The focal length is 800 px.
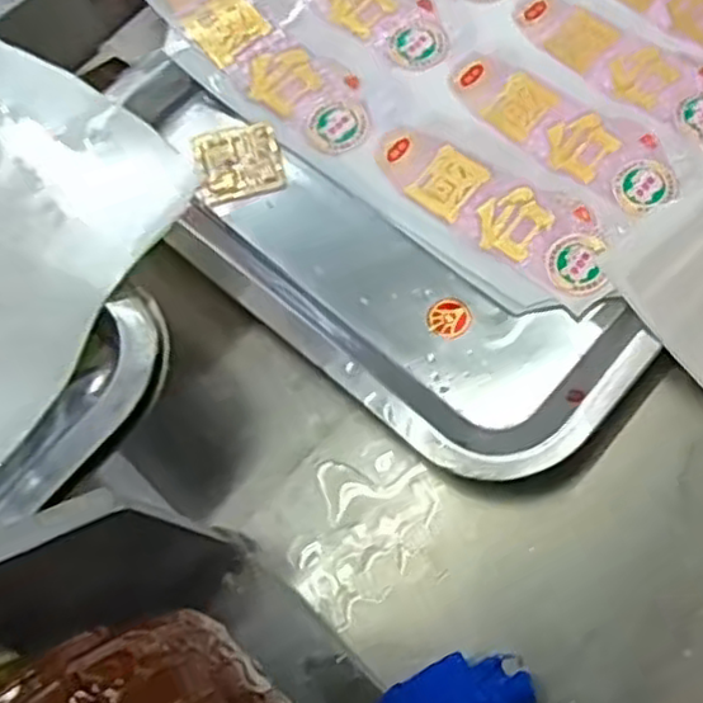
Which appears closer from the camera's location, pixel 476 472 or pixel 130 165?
pixel 476 472

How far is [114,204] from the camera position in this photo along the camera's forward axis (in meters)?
0.32

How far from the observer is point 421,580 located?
305mm

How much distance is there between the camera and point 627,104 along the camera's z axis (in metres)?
0.35

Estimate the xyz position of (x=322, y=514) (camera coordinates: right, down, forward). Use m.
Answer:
(-0.007, 0.063, 0.321)

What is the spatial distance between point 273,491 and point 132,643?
13.8 cm

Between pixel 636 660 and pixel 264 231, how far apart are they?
234 mm

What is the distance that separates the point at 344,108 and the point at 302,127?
0.02m

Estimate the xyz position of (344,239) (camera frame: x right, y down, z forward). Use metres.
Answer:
(0.001, -0.049, 0.359)

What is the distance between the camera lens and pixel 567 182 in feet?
1.11

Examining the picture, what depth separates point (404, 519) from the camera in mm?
314

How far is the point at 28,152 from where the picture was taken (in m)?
0.33

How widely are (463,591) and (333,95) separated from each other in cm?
23.0

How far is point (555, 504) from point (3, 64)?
0.27 metres

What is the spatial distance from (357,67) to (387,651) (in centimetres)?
25.8

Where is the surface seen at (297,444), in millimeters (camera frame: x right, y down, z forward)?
(-17, 38, 334)

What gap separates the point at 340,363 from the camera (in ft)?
1.05

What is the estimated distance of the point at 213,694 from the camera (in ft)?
0.62

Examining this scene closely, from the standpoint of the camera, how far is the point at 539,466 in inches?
11.44
